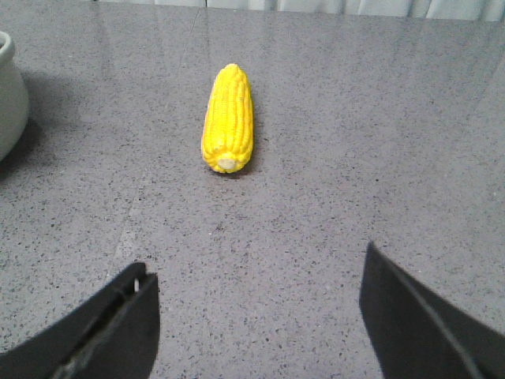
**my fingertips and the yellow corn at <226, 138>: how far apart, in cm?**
26.6cm

